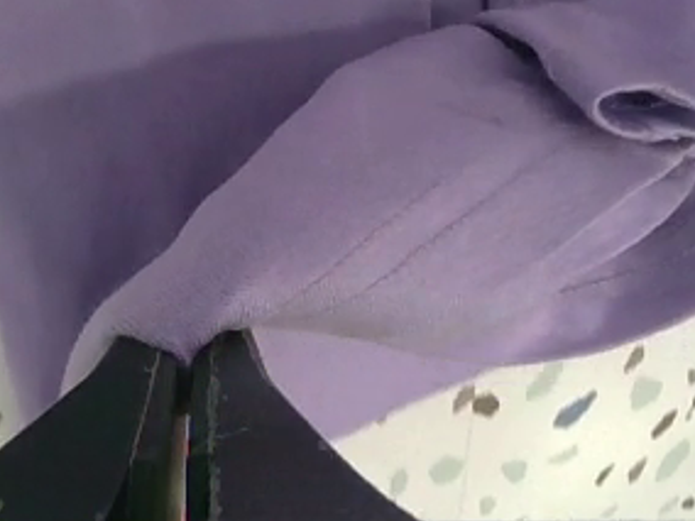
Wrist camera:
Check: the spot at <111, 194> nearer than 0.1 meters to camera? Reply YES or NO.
NO.
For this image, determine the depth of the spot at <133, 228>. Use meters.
It's about 0.212 meters away.
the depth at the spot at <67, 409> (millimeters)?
96 millimeters, roughly.
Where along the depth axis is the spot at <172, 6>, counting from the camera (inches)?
Roughly 7.7 inches from the viewpoint.
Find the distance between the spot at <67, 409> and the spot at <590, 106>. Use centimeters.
Somewhere around 11.0 centimeters.
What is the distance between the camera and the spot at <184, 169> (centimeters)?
21.2 centimeters or so.
